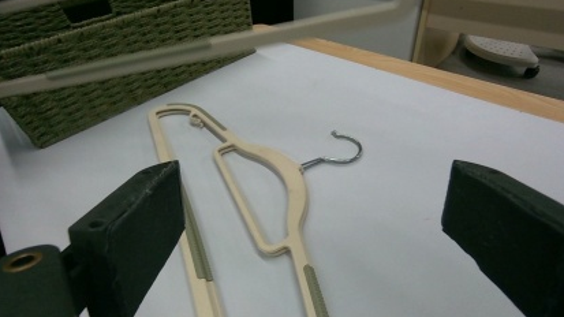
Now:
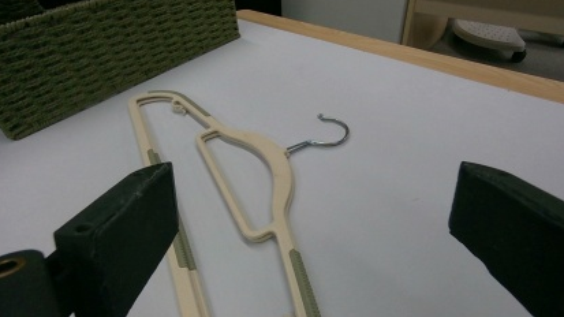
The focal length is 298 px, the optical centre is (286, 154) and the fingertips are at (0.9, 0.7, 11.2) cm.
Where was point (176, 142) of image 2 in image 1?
[194, 155]
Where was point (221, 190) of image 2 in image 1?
[238, 204]
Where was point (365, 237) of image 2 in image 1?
[377, 254]
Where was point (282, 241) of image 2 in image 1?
[296, 256]
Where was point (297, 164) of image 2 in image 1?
[311, 180]
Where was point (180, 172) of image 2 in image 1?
[197, 184]
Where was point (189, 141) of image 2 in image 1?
[206, 154]
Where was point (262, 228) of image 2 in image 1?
[277, 243]
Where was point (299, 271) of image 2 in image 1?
[313, 286]
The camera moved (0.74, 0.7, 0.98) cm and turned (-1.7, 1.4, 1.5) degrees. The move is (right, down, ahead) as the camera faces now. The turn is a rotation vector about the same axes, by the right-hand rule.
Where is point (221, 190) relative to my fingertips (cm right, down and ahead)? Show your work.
In image 1: (238, 204)
Lens distortion: small, but the parallax is too slight for a reliable depth
Depth: about 27.1 cm
Right of the camera = (x - centre x) * depth / focal length = (221 - 286) * 27.1 / 298 = -5.9 cm
Down from the camera = (y - centre y) * depth / focal length = (190 - 154) * 27.1 / 298 = 3.3 cm
Offset = (right, down, depth) - fingertips = (-5.9, 3.3, 27.1) - (0.9, 0.7, 11.2) = (-6.8, 2.6, 15.9) cm
Between the fingers? no
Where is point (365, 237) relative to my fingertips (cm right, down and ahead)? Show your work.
In image 1: (377, 254)
Lens distortion: small
With the camera's turn undone = (377, 254) rotated by (1.7, -1.4, -1.5) degrees = (371, 241)
Disparity in x = 371 - 365 = 6 px, too small to triangulate
Depth: about 22.9 cm
Right of the camera = (x - centre x) * depth / focal length = (365 - 286) * 22.9 / 298 = 6.1 cm
Down from the camera = (y - centre y) * depth / focal length = (237 - 154) * 22.9 / 298 = 6.4 cm
Offset = (right, down, depth) - fingertips = (6.1, 6.4, 22.9) - (0.9, 0.7, 11.2) = (5.2, 5.7, 11.7) cm
Between the fingers? no
